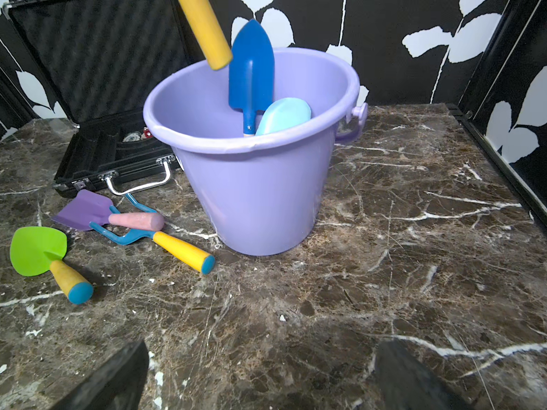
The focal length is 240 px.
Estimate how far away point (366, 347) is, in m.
0.24
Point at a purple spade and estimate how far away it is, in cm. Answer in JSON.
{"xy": [81, 213], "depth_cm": 39.9}
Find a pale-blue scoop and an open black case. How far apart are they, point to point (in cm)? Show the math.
Pale-blue scoop: at (284, 114), depth ≈ 30.7 cm
Open black case: at (99, 54), depth ≈ 49.7 cm
Difference across the image ≈ 41.7 cm
Depth difference = 49.7 - 30.7 = 19.0 cm
Straight-line distance = √(difference across the image² + depth difference²) = √(41.7² + 19.0²) = 45.8 cm
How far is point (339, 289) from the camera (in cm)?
28.0
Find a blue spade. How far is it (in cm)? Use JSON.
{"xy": [251, 69], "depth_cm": 30.7}
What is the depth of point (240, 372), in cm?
23.6
